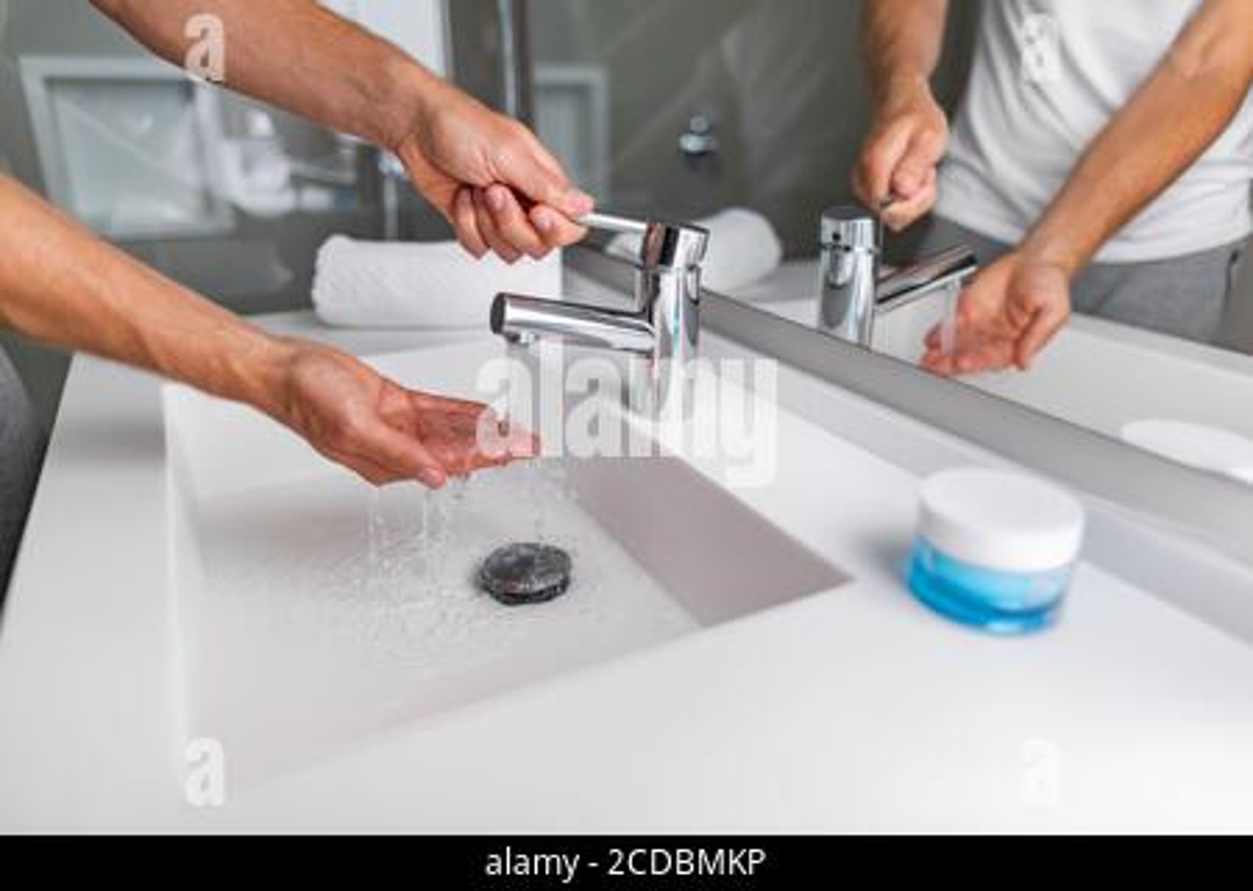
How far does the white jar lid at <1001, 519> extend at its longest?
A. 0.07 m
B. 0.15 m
A
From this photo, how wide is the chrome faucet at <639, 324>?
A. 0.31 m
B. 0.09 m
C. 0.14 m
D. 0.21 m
C
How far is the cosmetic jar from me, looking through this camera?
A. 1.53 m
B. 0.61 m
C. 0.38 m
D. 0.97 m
B
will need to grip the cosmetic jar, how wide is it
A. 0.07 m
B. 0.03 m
A
